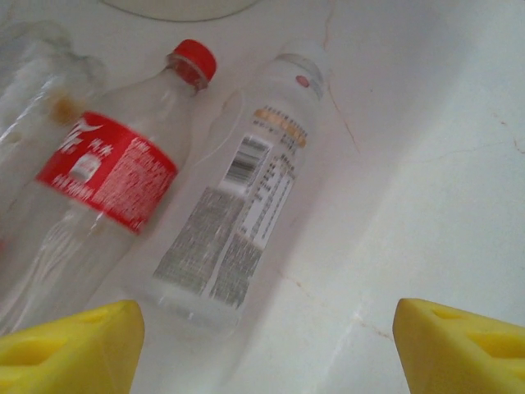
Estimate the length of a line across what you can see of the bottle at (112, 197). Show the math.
Physical size ≈ 5.7 cm
Edges: (55, 152), (145, 222)
Size in pixels = √((145 − 55)² + (222 − 152)²) = 114 px
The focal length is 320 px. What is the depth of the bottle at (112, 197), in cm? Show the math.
Distance = focal length × physical size ÷ size in pixels = 320 × 5.7 ÷ 114 = 16.0 cm
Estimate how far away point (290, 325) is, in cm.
22.3
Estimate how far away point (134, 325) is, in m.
0.089
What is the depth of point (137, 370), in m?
0.194
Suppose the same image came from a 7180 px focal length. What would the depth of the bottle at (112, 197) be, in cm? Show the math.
Distance = focal length × physical size ÷ size in pixels = 7180 × 5.7 ÷ 114 = 359.0 cm
